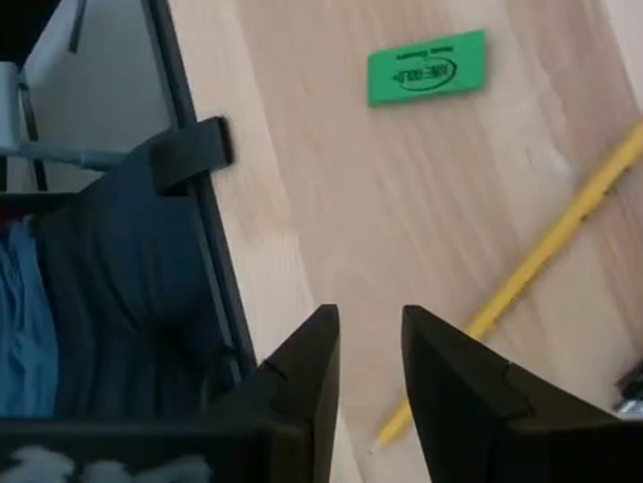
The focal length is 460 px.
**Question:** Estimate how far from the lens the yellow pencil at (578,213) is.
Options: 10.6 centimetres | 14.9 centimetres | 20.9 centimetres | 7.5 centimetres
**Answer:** 14.9 centimetres

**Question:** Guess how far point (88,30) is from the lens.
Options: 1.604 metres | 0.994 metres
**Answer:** 1.604 metres

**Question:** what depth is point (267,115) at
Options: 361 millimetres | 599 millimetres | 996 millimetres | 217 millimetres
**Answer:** 217 millimetres

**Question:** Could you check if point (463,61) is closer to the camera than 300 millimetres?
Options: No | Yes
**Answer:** Yes

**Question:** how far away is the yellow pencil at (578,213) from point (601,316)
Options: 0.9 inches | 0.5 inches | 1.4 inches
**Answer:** 1.4 inches

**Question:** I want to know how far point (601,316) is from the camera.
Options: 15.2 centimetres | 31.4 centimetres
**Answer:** 15.2 centimetres

